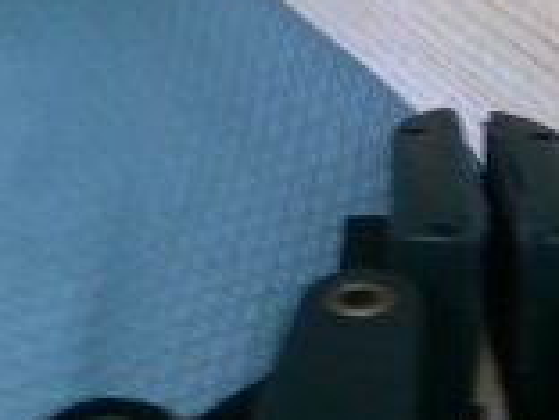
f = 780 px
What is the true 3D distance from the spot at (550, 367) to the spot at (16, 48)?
0.086 meters
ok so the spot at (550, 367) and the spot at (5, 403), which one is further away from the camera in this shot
the spot at (5, 403)
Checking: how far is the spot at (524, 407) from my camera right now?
0.075 meters
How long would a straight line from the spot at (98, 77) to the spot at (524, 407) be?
0.073 meters
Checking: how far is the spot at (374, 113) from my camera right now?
0.106 meters
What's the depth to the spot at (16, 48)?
0.117 meters
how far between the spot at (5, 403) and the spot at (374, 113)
0.057 meters
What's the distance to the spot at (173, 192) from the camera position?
0.104 meters
